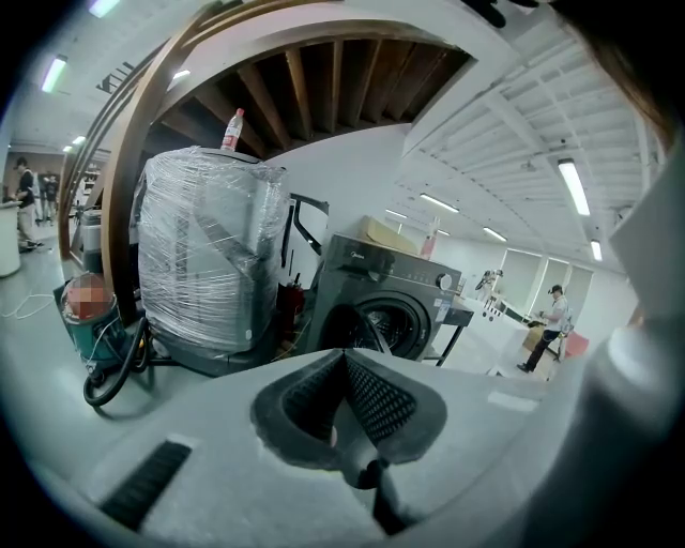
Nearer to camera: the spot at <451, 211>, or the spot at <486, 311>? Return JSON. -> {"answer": "spot at <486, 311>"}
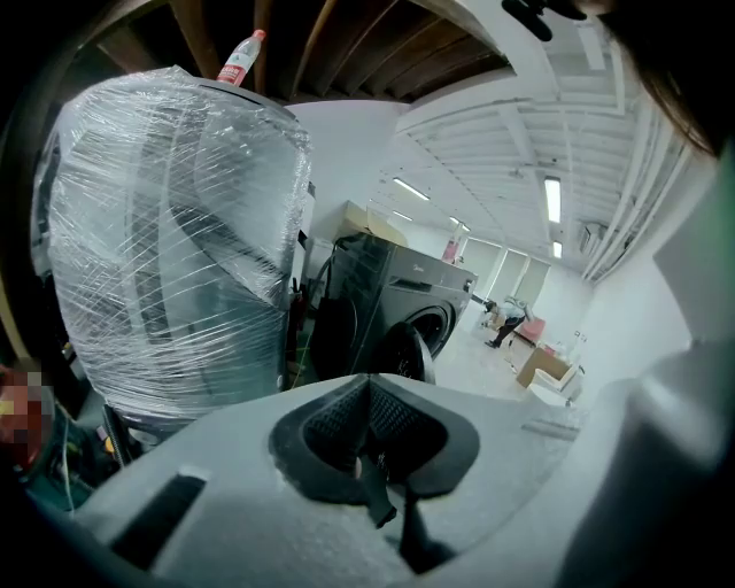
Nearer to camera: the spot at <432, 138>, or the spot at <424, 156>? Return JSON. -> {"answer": "spot at <432, 138>"}
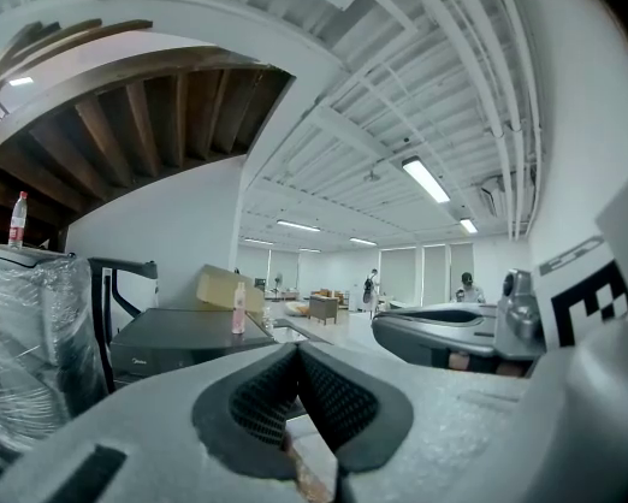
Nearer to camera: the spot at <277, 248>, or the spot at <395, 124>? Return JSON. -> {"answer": "spot at <395, 124>"}
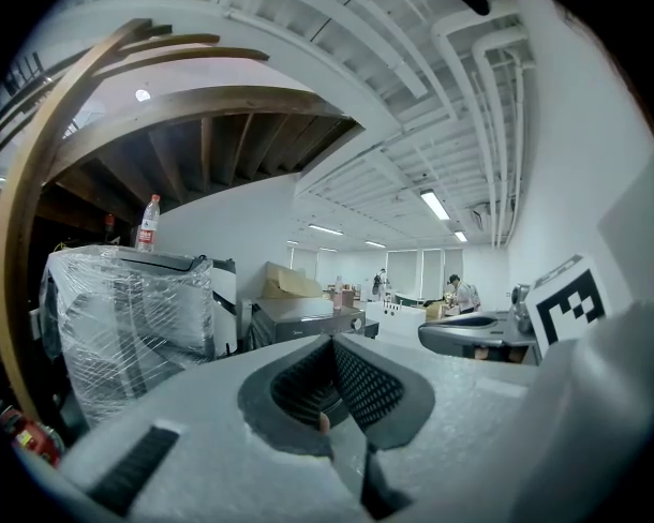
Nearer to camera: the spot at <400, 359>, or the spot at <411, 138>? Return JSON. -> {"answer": "spot at <400, 359>"}
